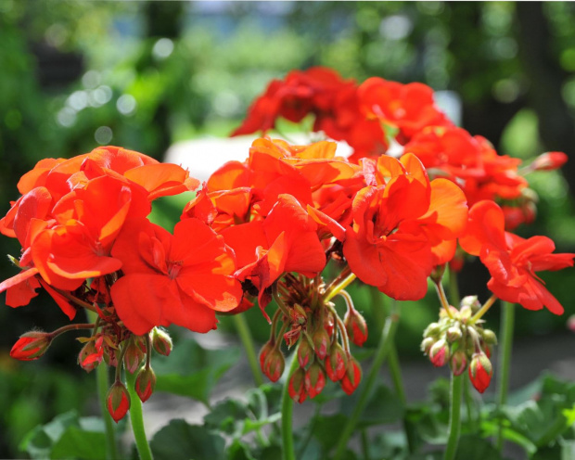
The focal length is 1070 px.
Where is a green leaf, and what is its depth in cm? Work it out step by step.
Position in the image: (192, 369)
Endpoints: (157, 377), (238, 356)
Size in the image = √((238 - 157)² + (377 - 356)²) = 84 px
True size ≈ 4.5 cm
Distance = focal length · true size / size in the image = 1070 · 4.5 / 84 = 57.3 cm
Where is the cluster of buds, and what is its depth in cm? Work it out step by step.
Position in the image: (108, 352)
Endpoints: (19, 338), (153, 371)
Size in the image = √((153 - 19)² + (371 - 338)²) = 138 px
True size ≈ 5.0 cm
Distance = focal length · true size / size in the image = 1070 · 5.0 / 138 = 38.8 cm
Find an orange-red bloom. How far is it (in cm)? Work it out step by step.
Position in the image: (172, 276)
Endpoints: (122, 271), (238, 282)
Size in the image = √((238 - 122)² + (282 - 271)²) = 117 px
True size ≈ 4.1 cm
Distance = focal length · true size / size in the image = 1070 · 4.1 / 117 = 37.5 cm
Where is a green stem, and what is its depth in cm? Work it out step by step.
Position in the image: (504, 361)
Endpoints: (499, 450), (508, 303)
Size in the image = √((508 - 499)² + (450 - 303)²) = 147 px
True size ≈ 7.6 cm
Distance = focal length · true size / size in the image = 1070 · 7.6 / 147 = 55.3 cm
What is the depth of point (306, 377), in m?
0.410
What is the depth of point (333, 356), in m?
0.406
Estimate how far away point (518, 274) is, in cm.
42.5
